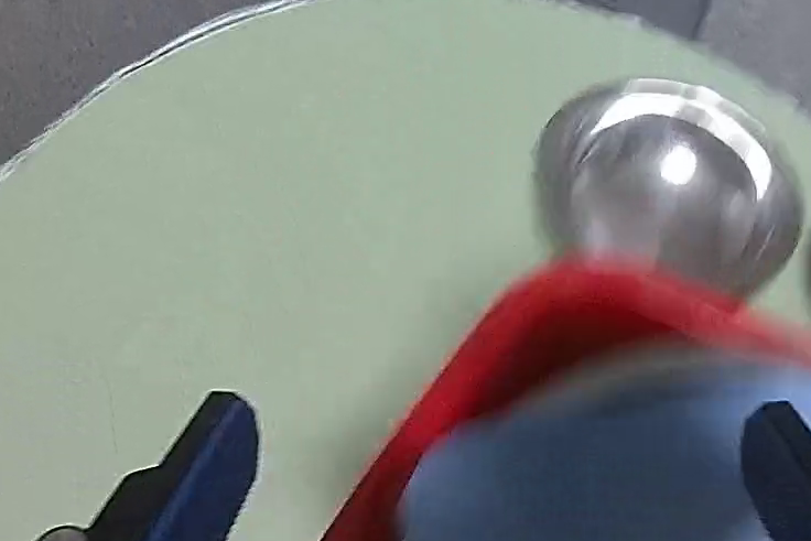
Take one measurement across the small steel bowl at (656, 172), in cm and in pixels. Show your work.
Actual size ≈ 19.2 cm
Opposite edges: (537, 144), (803, 214)
Size in pixels = √((803 − 537)² + (214 − 144)²) = 275 px
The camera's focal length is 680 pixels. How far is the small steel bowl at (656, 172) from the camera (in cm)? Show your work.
Depth = focal length × actual size ÷ size in pixels = 680 × 19.2 ÷ 275 = 47.5 cm
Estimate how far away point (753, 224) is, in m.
0.439
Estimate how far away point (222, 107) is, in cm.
48.7
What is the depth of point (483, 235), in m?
0.428
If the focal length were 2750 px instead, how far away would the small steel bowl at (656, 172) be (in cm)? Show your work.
Depth = focal length × actual size ÷ size in pixels = 2750 × 19.2 ÷ 275 = 192.0 cm
